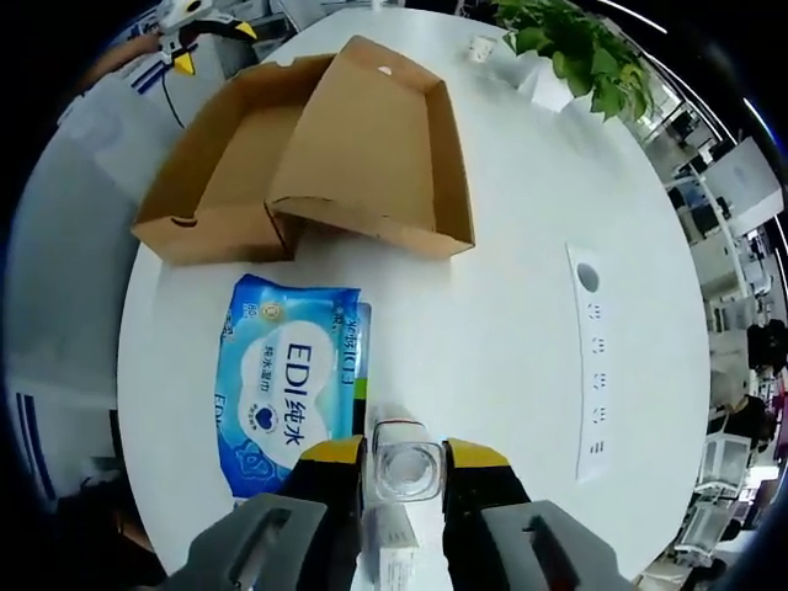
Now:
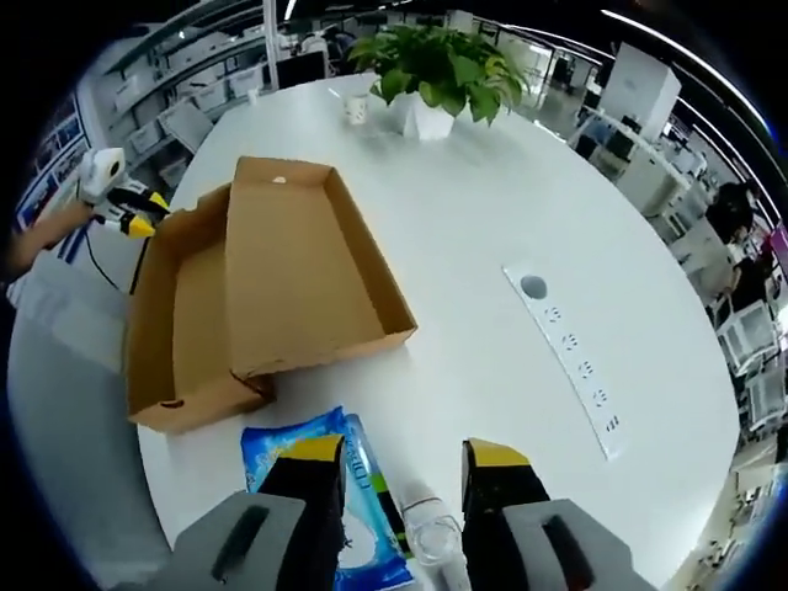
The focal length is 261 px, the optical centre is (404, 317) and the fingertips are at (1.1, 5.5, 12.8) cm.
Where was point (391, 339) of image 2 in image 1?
[443, 242]
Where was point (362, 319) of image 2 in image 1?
[419, 208]
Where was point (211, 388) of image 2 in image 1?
[233, 214]
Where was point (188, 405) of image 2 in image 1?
[200, 227]
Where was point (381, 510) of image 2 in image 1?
[350, 413]
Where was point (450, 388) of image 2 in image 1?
[475, 324]
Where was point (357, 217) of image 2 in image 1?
[452, 129]
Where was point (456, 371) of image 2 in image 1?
[488, 310]
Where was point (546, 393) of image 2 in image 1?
[557, 380]
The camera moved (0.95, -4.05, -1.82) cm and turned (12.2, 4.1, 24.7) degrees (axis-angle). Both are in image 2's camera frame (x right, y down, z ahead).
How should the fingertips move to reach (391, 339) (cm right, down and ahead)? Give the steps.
In image 1: (443, 242)
Lens distortion: small
Without the rotation = (443, 242) rotated by (-12.2, -4.1, -24.7) degrees = (402, 293)
Disparity in y = 293 - 339 = -46 px
Pixels from centre = 293 - 317 = -24 px
Depth = (focal length * move down - pixels from centre * move ahead) / disparity = (261 * (-4.05) - (-24) * (-1.82)) / (-46) = (-1057.05 - 43.68) / (-46) = -1100.73 / (-46) = 23.9 cm
Right of the camera = (x - centre x) * depth / focal length = (391 - 404) * 23.9 / 261 = -1.2 cm
Down from the camera = (y - centre y) * depth / focal length = (339 - 317) * 23.9 / 261 = 2.0 cm
From the fingertips = (right, down, depth) - fingertips = (-1.2, 2.0, 23.9) - (1.1, 5.5, 12.8) = (-2.3, -3.5, 11.1) cm
If I closed now, would that point be between the fingertips? no
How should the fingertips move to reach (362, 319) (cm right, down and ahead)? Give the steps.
In image 1: (419, 208)
Lens distortion: too large to triangulate
Depth by eye ≈ 26.2 cm
Right of the camera = (x - centre x) * depth / focal length = (362 - 404) * 26.2 / 261 = -4.2 cm
Down from the camera = (y - centre y) * depth / focal length = (319 - 317) * 26.2 / 261 = 0.2 cm
From the fingertips = (right, down, depth) - fingertips = (-4.2, 0.2, 26.2) - (1.1, 5.5, 12.8) = (-5.3, -5.3, 13.4) cm
If I closed now, would that point be between the fingertips? no
